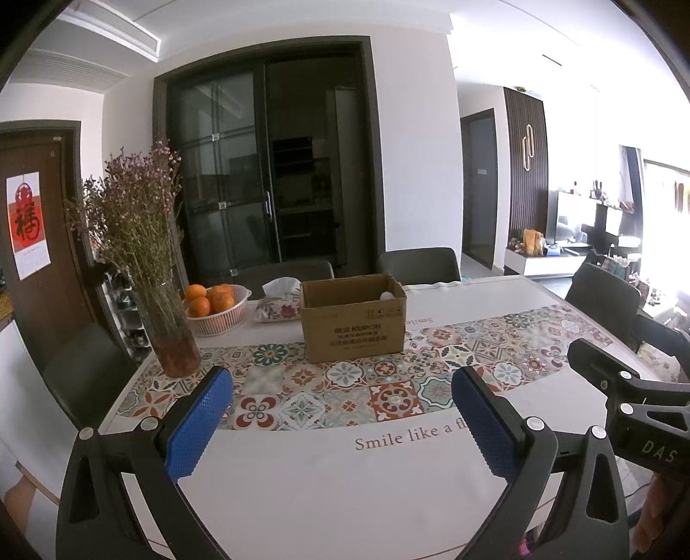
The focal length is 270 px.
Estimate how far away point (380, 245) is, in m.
1.77
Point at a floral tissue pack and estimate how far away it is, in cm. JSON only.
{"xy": [278, 302], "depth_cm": 80.4}
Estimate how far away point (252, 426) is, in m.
0.44
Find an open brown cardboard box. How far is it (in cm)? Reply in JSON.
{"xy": [353, 321], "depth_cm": 57.3}
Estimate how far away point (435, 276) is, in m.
1.05
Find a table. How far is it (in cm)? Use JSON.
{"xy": [324, 496], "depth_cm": 31.1}
